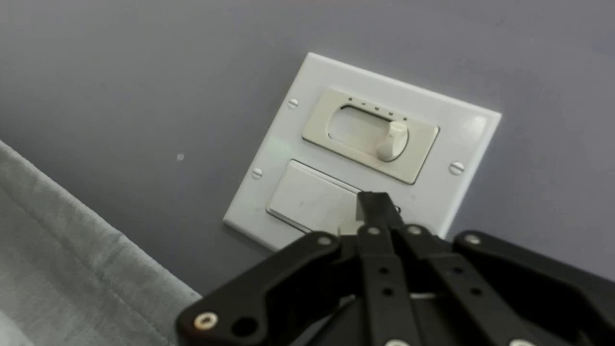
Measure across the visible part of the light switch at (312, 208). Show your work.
Real size: about 3.2 cm
Edge pixels: (302, 230), (328, 175)
Apparent size = sqrt((328 - 302)^2 + (230 - 175)^2) = 61 px
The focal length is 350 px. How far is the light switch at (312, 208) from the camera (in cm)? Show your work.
Distance from the camera = focal length * real size / apparent size = 350 * 3.2 / 61 = 18.4 cm
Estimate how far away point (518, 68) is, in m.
0.177
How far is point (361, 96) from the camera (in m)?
0.193
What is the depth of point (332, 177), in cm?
18.7
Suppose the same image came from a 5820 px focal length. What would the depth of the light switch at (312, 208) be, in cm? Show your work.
Distance from the camera = focal length * real size / apparent size = 5820 * 3.2 / 61 = 305.3 cm
